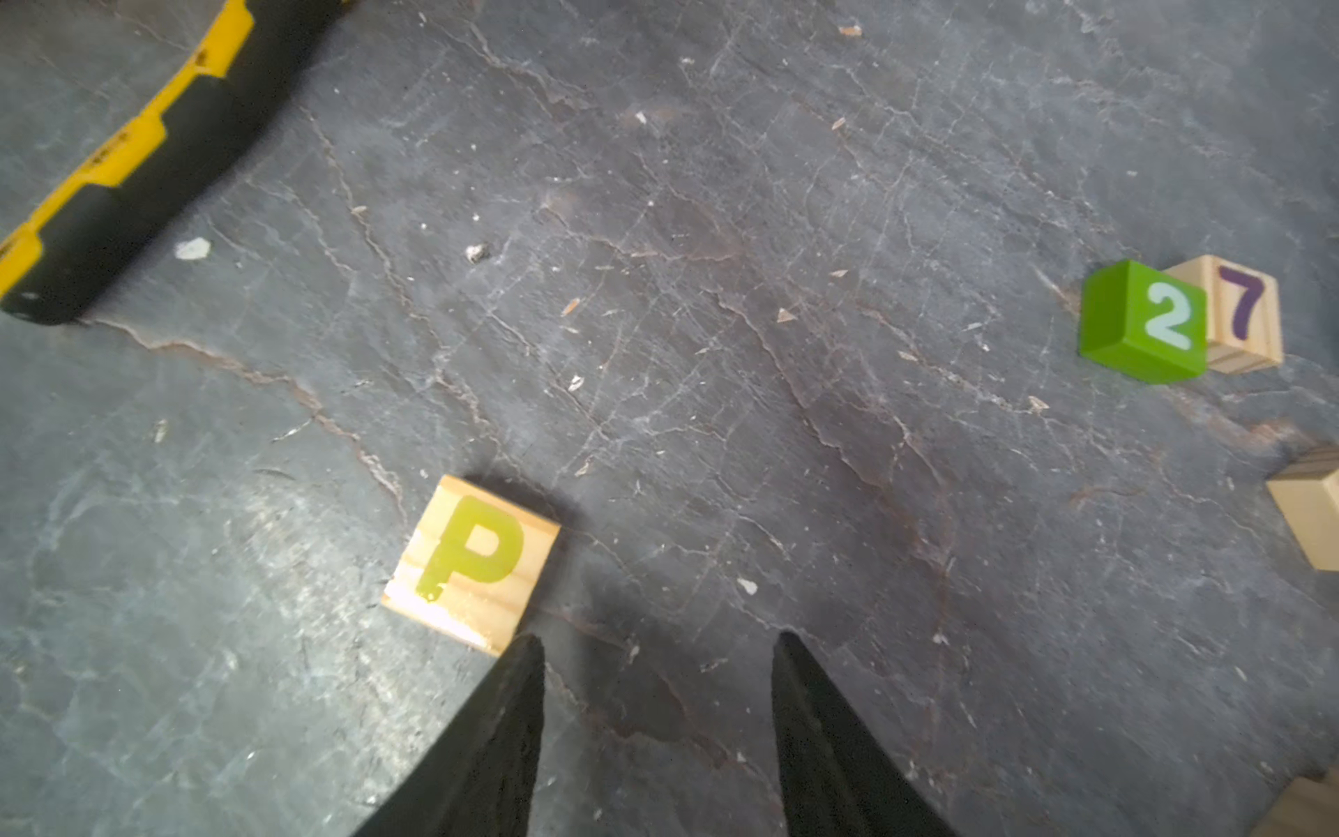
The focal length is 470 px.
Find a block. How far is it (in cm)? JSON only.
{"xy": [476, 553], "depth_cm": 10.8}
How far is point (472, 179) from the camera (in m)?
0.141
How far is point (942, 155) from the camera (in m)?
0.169
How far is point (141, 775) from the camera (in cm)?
10.3
